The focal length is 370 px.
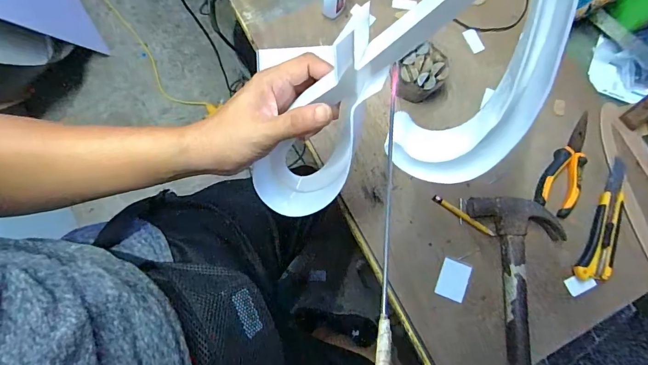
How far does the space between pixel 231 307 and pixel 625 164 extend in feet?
1.86

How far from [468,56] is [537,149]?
0.17m

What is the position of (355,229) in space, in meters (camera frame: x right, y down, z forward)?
(0.045, 0.067, 0.520)

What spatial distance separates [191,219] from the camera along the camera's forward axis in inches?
18.99

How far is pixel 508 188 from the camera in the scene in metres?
0.51

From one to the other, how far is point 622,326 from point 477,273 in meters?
0.41

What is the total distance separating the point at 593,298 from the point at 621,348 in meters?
0.28

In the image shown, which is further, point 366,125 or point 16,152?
point 366,125

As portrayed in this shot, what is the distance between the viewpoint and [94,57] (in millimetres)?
1300

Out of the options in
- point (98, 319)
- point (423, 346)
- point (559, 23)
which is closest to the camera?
point (559, 23)

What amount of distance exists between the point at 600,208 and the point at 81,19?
1.67 meters

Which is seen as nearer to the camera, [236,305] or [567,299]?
[236,305]

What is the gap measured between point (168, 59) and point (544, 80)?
1.38 metres

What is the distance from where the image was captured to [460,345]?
0.48m

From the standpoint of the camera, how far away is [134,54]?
1323 mm

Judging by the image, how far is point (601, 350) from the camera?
2.164 ft

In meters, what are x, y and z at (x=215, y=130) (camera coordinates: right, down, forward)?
(-0.092, -0.044, 0.308)

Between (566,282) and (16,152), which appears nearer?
(16,152)

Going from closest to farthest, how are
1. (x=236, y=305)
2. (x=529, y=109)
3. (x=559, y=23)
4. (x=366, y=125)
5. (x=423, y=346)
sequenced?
(x=559, y=23), (x=529, y=109), (x=236, y=305), (x=423, y=346), (x=366, y=125)

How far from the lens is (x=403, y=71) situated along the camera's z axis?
50.1 cm

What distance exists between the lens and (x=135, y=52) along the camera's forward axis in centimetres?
132.3

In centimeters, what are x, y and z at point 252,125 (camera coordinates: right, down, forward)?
(-5.8, -4.7, 29.8)

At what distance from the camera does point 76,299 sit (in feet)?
0.91
